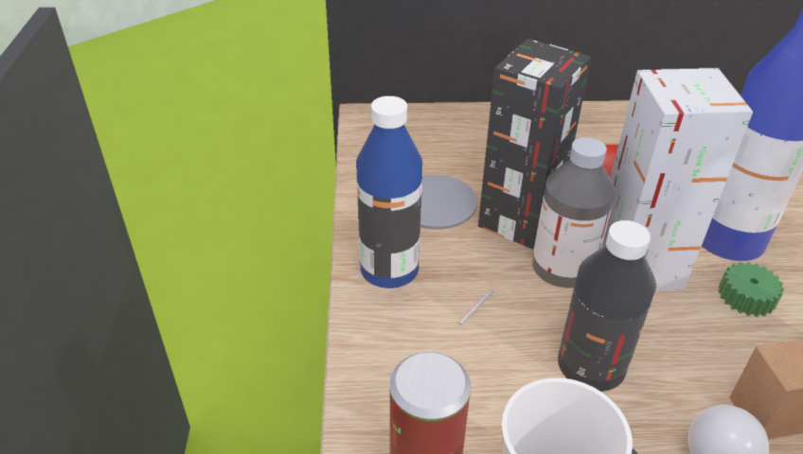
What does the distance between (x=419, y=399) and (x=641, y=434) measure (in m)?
0.238

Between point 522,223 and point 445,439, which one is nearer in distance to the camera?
point 445,439

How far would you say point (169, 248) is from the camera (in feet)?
6.218

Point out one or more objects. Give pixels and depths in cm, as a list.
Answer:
- box [528, 134]: 67.9 cm

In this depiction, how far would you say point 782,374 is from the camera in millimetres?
555

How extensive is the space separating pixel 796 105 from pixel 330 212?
4.875 ft

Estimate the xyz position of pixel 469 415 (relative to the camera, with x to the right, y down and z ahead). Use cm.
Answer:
(5.7, 15.8, 60.6)

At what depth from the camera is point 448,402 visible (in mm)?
456

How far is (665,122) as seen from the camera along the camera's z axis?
0.583m

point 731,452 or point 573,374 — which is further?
point 573,374

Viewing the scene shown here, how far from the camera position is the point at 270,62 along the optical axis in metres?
2.646

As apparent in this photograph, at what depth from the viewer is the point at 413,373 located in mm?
473

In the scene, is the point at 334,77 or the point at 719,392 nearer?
the point at 719,392

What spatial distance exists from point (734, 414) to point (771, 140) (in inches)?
10.29

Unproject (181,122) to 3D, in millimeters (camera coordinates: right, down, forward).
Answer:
(-713, -339, 2344)

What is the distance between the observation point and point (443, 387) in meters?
0.465

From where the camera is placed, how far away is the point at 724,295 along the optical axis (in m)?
0.705

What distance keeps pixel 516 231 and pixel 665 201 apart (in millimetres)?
166
